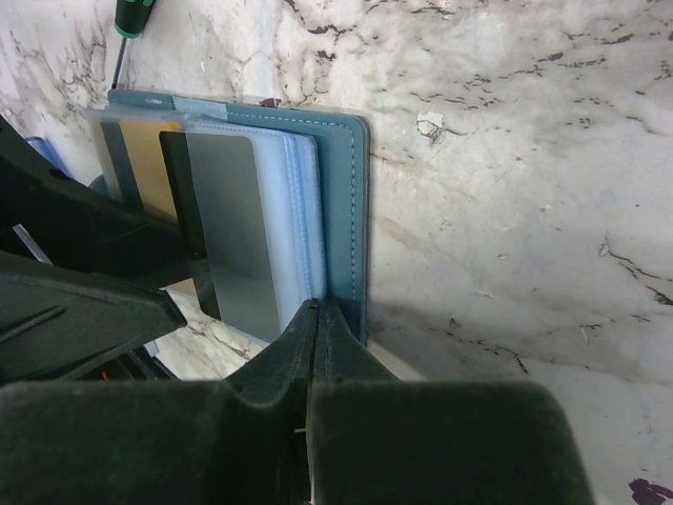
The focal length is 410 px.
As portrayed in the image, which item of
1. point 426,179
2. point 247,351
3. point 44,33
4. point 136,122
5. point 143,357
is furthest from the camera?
point 143,357

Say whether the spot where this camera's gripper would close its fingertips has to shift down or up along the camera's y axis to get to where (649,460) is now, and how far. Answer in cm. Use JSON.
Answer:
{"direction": "down", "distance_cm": 2.9}

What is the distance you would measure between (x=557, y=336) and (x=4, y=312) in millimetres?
167

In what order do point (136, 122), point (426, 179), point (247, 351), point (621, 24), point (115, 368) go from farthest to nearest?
point (115, 368), point (247, 351), point (136, 122), point (426, 179), point (621, 24)

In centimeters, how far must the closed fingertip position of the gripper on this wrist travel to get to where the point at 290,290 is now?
1.4

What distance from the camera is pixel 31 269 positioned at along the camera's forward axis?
0.131m

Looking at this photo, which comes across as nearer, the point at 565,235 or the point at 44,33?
the point at 565,235

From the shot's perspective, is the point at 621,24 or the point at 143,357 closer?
the point at 621,24

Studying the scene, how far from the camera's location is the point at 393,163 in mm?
115

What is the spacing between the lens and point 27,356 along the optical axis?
14.1 centimetres

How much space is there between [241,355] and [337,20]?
0.170m

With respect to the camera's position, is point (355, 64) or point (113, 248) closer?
point (355, 64)

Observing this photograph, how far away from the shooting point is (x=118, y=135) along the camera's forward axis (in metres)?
0.185

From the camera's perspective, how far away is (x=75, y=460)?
0.099 feet

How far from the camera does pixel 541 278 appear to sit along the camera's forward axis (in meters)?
0.099

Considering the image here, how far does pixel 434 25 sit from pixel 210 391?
0.094m

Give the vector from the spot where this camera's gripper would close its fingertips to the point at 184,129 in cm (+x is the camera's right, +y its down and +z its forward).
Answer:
(-5.3, -6.7, 0.7)

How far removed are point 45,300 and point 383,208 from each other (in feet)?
0.372

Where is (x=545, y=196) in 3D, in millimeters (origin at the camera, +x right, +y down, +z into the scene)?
(46, -13, 92)

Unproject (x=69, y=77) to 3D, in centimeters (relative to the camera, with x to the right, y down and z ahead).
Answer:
(-16.1, -10.6, 24.3)

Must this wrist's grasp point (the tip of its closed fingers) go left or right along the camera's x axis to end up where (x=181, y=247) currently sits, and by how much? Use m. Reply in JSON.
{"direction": "left", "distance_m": 0.065}

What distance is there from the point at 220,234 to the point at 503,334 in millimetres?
112

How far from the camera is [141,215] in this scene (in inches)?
7.22

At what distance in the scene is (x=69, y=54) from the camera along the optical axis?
9.11 inches

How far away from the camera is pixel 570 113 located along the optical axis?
0.273ft

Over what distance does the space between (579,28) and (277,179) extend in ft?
0.289

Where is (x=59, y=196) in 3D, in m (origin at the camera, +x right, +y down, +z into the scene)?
(-0.121, -0.026, 0.176)
